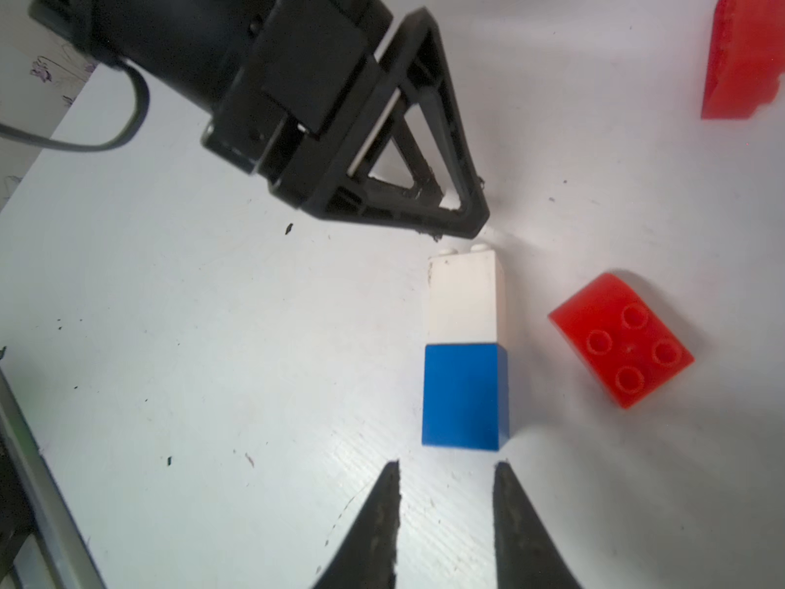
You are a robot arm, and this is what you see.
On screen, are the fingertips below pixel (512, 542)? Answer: No.
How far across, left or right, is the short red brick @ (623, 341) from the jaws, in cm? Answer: It's 7.2 centimeters to the right.
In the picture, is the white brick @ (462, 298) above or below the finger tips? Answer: The white brick @ (462, 298) appears above the finger tips in the picture.
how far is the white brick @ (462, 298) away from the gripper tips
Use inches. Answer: 2.8 inches in a straight line.
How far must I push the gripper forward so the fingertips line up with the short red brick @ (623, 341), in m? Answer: That'd be 0.047 meters.
